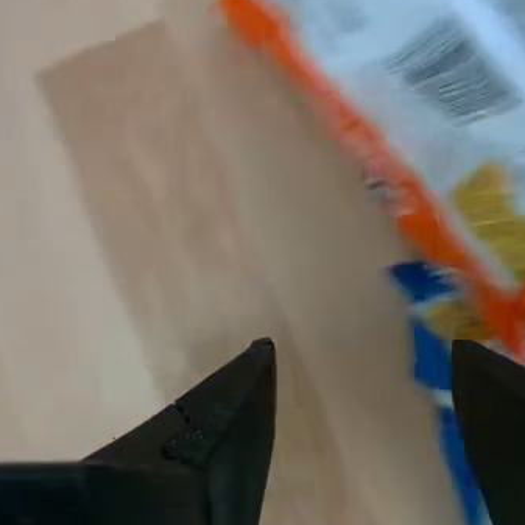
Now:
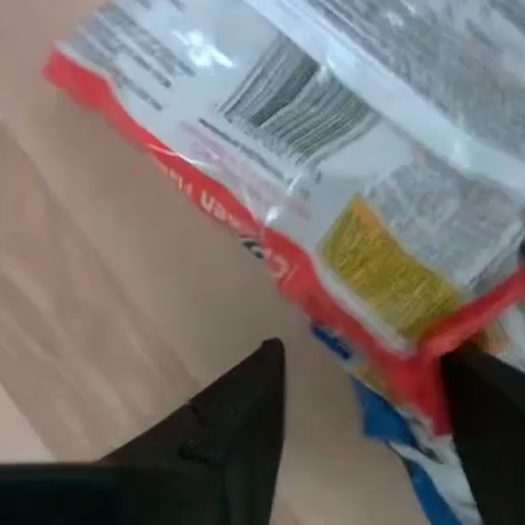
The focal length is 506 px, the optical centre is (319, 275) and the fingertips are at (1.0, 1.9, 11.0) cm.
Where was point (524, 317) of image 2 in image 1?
out of view
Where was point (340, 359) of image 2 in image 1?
[412, 301]
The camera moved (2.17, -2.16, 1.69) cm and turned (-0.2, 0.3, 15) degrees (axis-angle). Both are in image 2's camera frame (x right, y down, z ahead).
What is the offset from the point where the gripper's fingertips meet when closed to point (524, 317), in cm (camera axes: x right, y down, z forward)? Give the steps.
Same point in image 1: out of view, so can't triangulate
Depth ≈ 11.0 cm
Right of the camera = (x - centre x) · depth / focal length = (524 - 319) · 11.0 / 506 = 4.5 cm
Down from the camera = (y - centre y) · depth / focal length = (317 - 275) · 11.0 / 506 = 0.9 cm
From the fingertips = (right, down, depth) - fingertips = (4.5, 0.9, 11.0) - (1.0, 1.9, 11.0) = (3.5, -1.0, 0.0) cm
Between the fingers? maybe
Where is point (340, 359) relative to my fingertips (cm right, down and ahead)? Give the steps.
Same point in image 1: (412, 301)
Lens distortion: small
With the camera's turn undone = (412, 301) rotated by (0.2, -0.3, -15) degrees = (413, 275)
Parallax in y = 275 - 359 = -84 px
Pixels from centre = 275 - 275 = 0 px
Depth = (focal length · move down - pixels from centre · move ahead) / parallax = (506 · (-2.16) - 0 · 1.69) / (-84) = (-1092.96 - 0) / (-84) = -1092.96 / (-84) = 13.0 cm
Right of the camera = (x - centre x) · depth / focal length = (340 - 319) · 13.0 / 506 = 0.5 cm
Down from the camera = (y - centre y) · depth / focal length = (359 - 275) · 13.0 / 506 = 2.2 cm
From the fingertips = (right, down, depth) - fingertips = (0.5, 2.2, 13.0) - (1.0, 1.9, 11.0) = (-0.5, 0.3, 2.0) cm
Between the fingers? no
